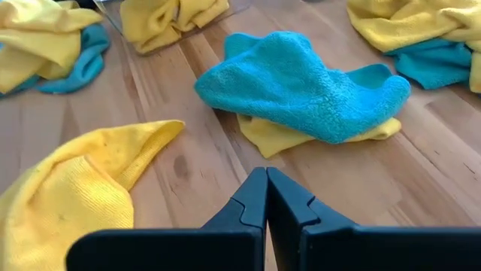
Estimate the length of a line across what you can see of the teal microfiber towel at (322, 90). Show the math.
Real span ≈ 20.2 cm
Edge pixels: (225, 61), (396, 113)
Span in the image = √((396 - 225)² + (113 - 61)²) = 179 px
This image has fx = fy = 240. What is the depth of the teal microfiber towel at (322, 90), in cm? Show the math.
Distance = focal length × real span / span in the image = 240 × 20.2 / 179 = 27.1 cm
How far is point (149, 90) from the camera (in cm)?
36.5
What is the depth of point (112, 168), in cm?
29.4
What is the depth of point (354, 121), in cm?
23.9
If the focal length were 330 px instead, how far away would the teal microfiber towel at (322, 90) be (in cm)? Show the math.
Distance = focal length × real span / span in the image = 330 × 20.2 / 179 = 37.2 cm
